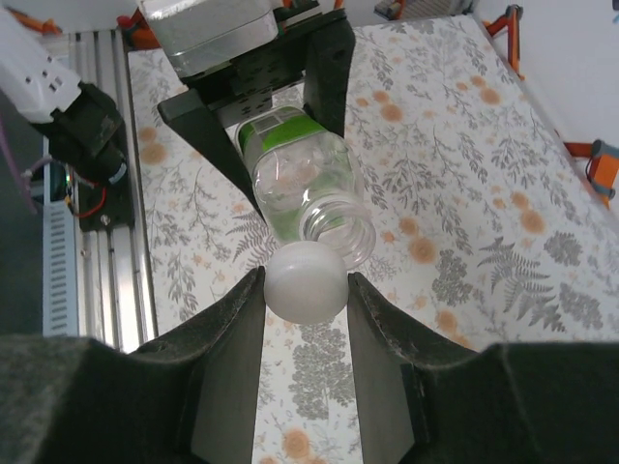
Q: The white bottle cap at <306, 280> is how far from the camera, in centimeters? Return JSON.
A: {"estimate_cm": 13.5}
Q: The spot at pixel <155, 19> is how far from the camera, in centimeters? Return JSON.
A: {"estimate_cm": 12.3}
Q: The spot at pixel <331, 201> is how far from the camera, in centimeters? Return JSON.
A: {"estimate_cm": 18.4}
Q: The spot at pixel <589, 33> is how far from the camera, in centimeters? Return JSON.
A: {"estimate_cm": 62.4}
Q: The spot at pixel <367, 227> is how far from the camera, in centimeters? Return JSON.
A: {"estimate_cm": 18.7}
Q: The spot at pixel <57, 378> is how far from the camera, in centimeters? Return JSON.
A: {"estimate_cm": 3.3}
